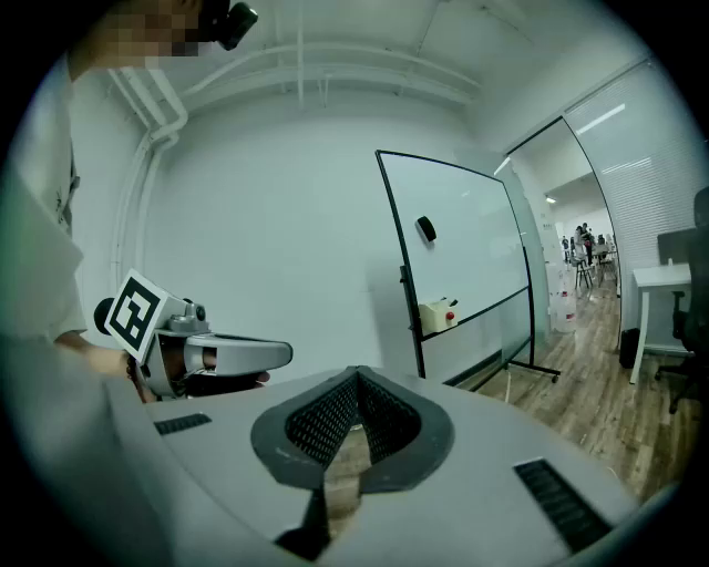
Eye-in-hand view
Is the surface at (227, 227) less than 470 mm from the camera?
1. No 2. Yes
1. No
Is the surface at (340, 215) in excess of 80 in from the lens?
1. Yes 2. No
2. No
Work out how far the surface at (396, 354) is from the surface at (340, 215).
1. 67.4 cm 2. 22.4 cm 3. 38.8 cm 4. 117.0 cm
4. 117.0 cm
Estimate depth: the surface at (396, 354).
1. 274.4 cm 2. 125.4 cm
2. 125.4 cm
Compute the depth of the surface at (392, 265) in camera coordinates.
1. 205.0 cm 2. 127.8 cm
2. 127.8 cm
